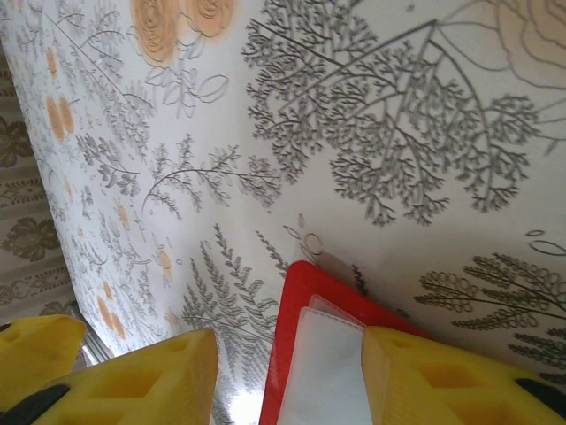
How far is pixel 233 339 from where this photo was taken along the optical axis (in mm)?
171

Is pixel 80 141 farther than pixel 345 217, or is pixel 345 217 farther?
pixel 80 141

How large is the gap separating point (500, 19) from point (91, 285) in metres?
0.427

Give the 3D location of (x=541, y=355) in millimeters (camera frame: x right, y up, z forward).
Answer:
(54, -30, 72)

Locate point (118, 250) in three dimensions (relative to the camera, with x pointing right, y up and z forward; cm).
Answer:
(-13.2, -3.0, 27.1)

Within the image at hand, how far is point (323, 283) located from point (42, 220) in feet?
1.785

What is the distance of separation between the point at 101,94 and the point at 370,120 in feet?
0.610

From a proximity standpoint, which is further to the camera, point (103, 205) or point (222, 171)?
point (103, 205)

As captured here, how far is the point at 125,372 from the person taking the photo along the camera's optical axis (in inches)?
2.79

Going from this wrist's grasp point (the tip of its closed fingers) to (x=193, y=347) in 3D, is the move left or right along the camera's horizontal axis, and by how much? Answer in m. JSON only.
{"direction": "left", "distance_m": 0.022}

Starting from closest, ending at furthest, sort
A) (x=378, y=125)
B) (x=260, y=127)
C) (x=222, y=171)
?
1. (x=378, y=125)
2. (x=260, y=127)
3. (x=222, y=171)

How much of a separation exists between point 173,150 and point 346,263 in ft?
0.330

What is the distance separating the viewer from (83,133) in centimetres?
25.1

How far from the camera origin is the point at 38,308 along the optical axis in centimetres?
52.4

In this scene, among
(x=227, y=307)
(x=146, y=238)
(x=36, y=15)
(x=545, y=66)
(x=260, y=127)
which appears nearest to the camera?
(x=545, y=66)

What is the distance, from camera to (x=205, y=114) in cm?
13.4

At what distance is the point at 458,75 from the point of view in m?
0.068

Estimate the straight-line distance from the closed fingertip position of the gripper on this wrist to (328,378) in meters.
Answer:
0.025

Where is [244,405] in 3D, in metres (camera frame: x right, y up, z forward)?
(-0.022, -0.103, 0.183)

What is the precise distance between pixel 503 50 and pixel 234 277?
0.125 metres

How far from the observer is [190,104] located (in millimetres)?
140

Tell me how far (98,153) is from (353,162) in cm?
21.1

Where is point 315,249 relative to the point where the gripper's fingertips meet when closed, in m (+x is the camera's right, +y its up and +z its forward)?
(0.008, 0.024, 0.018)

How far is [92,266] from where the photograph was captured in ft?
1.154

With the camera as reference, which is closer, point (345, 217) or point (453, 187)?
point (453, 187)

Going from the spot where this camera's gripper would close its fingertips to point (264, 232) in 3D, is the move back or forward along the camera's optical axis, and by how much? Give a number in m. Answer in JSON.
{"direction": "forward", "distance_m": 0.035}

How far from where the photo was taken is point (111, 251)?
284 millimetres
